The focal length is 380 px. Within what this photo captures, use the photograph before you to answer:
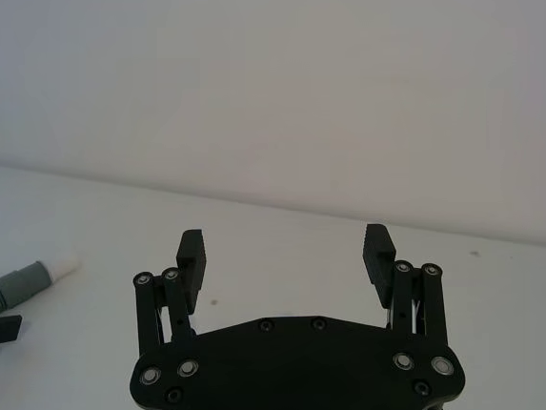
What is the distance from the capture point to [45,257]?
0.359 m

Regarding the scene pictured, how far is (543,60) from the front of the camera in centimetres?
34.5

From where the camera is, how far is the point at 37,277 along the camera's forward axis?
1.031 feet

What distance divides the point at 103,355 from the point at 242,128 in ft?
0.933

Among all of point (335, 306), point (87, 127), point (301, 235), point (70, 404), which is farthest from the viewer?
point (87, 127)

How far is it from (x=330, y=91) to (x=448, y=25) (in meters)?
0.127

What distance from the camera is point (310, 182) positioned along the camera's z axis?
467 millimetres

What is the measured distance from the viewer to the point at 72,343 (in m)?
0.281

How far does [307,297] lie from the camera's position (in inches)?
12.87

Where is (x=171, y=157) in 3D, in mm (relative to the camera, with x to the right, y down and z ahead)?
(-136, -64, 500)

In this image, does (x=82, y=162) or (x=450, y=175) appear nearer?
(x=450, y=175)

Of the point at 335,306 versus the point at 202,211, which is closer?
the point at 335,306

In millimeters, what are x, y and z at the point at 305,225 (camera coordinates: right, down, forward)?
(36, 22, 416)

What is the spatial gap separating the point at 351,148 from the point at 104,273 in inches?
11.44

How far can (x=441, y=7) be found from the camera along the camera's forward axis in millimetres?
341

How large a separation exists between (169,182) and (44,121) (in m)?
0.199

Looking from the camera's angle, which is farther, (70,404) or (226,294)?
(226,294)

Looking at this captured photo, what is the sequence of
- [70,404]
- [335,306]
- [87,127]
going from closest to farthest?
1. [70,404]
2. [335,306]
3. [87,127]

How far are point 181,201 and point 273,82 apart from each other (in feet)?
0.586

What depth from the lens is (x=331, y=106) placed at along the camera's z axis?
413 mm

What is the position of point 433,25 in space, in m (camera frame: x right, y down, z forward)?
(0.153, -0.171, 0.350)

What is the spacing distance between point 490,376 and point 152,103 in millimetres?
444

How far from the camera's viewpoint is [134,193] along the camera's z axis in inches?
18.86
